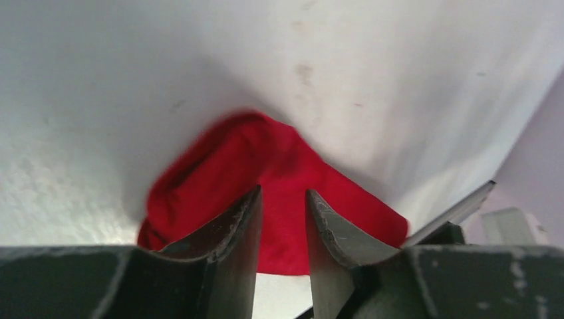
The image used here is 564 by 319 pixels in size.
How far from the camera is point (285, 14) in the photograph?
0.381ft

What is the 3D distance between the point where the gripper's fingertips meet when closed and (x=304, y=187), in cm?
3.6

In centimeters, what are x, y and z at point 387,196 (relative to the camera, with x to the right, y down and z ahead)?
(10.6, 3.7, 29.1)

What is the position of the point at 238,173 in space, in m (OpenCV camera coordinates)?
(-0.022, 0.006, 0.142)

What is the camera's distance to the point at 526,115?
1.665 ft

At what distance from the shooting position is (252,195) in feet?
0.43

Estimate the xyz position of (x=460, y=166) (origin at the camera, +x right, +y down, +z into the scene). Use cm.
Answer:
(25.4, 0.8, 40.7)

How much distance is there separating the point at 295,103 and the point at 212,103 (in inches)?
1.79

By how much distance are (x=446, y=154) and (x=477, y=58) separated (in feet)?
0.40

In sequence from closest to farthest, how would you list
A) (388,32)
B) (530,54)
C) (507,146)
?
(388,32), (530,54), (507,146)

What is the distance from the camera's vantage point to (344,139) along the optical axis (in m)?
0.19

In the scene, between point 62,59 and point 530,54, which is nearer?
point 62,59

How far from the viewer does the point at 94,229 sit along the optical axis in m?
0.11

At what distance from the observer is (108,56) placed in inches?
3.42

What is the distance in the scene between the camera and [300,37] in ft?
0.41

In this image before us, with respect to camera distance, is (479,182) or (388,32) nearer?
(388,32)

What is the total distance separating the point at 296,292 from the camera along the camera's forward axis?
0.28 meters

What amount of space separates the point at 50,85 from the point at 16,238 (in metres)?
0.06

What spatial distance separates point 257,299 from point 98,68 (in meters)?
0.20

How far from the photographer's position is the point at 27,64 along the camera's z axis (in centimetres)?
7.7

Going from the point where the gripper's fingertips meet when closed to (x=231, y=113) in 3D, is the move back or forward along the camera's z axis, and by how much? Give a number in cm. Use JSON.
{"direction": "back", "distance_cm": 2.4}

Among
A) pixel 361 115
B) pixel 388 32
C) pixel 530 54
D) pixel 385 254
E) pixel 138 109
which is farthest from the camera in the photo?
pixel 530 54

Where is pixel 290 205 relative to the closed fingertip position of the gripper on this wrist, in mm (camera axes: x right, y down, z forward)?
(6, 11, 34)

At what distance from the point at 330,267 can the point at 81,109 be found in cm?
8.8

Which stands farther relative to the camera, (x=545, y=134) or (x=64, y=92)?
(x=545, y=134)

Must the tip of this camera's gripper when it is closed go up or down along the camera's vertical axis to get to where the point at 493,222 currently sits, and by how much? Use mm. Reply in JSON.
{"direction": "down", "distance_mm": 25}

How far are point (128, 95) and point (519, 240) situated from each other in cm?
23.3
